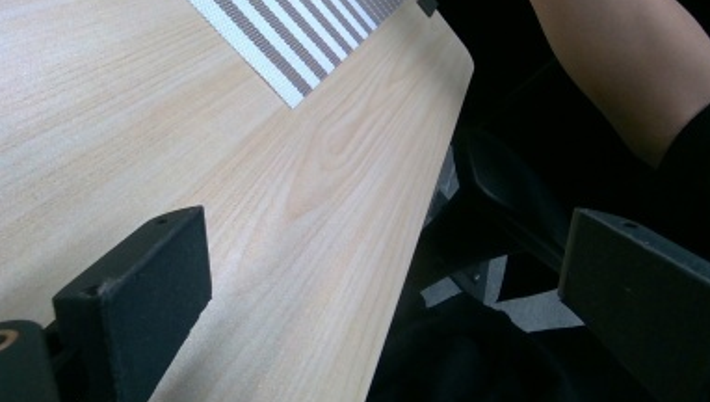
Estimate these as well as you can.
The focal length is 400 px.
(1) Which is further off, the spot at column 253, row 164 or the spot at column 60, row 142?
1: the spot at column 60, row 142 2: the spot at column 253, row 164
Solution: 2
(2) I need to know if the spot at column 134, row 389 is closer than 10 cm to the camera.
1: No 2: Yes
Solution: 2
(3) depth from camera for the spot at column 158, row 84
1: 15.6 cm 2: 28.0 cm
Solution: 1
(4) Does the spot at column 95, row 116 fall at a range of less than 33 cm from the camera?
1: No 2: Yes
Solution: 2
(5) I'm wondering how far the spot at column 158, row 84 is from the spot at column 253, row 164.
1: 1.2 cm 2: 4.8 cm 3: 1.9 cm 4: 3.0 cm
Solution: 2
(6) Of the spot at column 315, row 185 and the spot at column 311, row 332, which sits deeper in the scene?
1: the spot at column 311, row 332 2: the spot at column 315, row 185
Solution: 2
